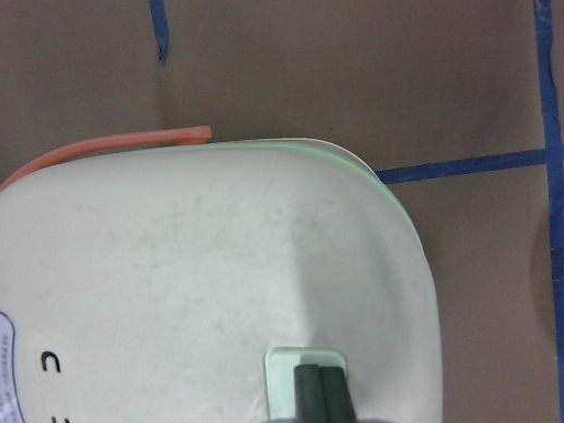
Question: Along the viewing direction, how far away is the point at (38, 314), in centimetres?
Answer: 19.4 centimetres

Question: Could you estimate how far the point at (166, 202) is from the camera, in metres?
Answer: 0.187 metres

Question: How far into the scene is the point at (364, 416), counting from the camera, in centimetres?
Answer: 18.3 centimetres

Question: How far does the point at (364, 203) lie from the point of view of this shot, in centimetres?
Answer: 18.1 centimetres

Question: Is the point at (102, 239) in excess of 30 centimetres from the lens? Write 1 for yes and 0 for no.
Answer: 0

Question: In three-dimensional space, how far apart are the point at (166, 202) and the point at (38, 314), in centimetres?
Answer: 6.6 centimetres

